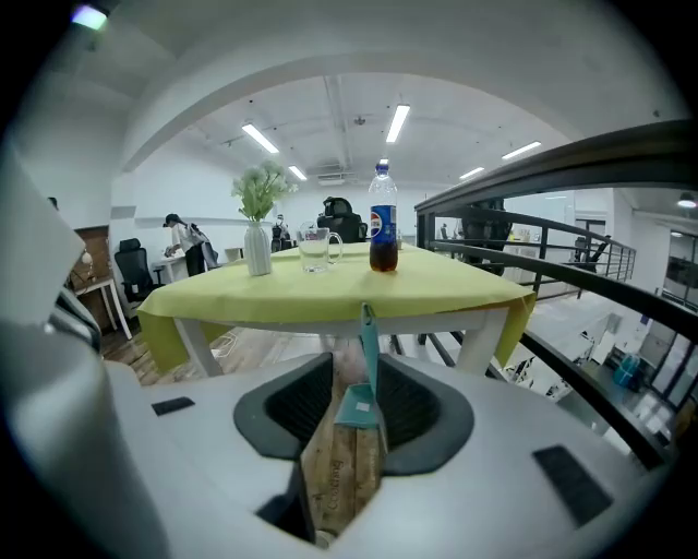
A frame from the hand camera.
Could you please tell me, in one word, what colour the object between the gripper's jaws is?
Teal
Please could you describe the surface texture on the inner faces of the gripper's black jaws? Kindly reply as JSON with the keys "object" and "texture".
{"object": "gripper jaws", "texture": "ridged"}
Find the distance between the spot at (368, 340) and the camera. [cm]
20.3 cm.
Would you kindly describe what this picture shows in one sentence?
A gripper faces a table with a yellow-green cloth, on which stand a white vase of flowers, a clear glass mug and a bottle of dark cola, in a bright indoor space with black railings and a person in the background.
